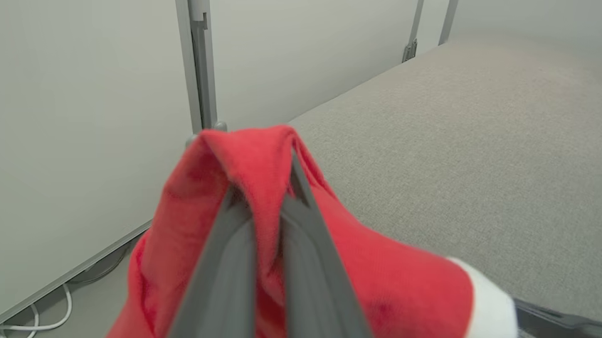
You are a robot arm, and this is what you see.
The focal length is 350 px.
Need to know if pixel (174, 30) is further from the camera than pixel (85, 287). Return a boolean.
false

Measure how far pixel (174, 30) and pixel (16, 60) are from each other. Reply in plain English.
Looks like 10.4 in.

is pixel (340, 121) more distant from the lens than pixel (337, 162)
Return a boolean.
true

From where this photo was taken, how far away is pixel (16, 60)? Reply in plain English.
Roughly 17.4 in.

